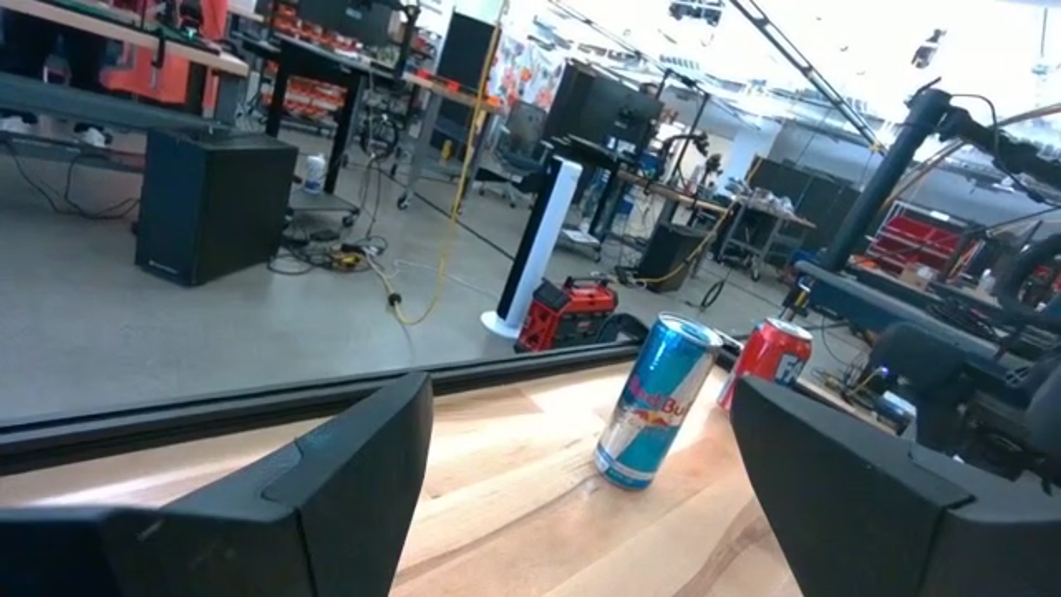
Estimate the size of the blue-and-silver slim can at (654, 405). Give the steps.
True span ≈ 13.9 cm
Opposite edges: (616, 484), (694, 323)
Span in the image = √((694 − 616)² + (484 − 323)²) = 179 px
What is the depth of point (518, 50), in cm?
467.8
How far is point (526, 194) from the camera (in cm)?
556.6
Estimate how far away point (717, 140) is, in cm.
501.8
